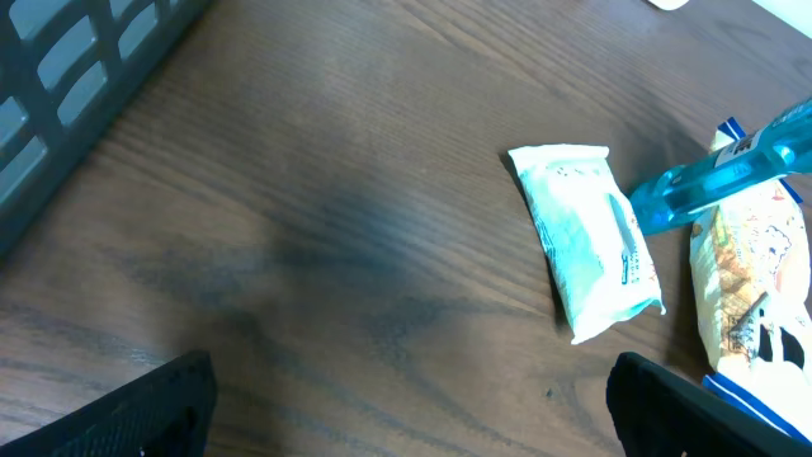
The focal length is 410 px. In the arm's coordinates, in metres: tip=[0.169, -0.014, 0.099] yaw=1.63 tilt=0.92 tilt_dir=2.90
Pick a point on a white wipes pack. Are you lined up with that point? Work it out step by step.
White wipes pack: pixel (588, 227)
Going straight down, the gripper lands at: (319, 388)
Error right in the image ≈ 0.140 m
Error up in the image ≈ 0.089 m
Image right, in the arm's axes = (cos(yaw), sin(yaw)) = (cos(1.63), sin(1.63)) = (-0.059, 0.998)
Image up, in the arm's axes = (-sin(yaw), cos(yaw)) = (-0.998, -0.059)
Move = error right × image right + error up × image up = 0.140 × (-0.059, 0.998) + 0.089 × (-0.998, -0.059) = (-0.097, 0.134) m
Goal = tip + move = (0.169, -0.014) + (-0.097, 0.134) = (0.072, 0.120) m
Distance to move = √((-0.097)² + 0.134²) = 0.165 m
Lined up (within 0.02 m)? 0.165 ≥ 0.02, so no
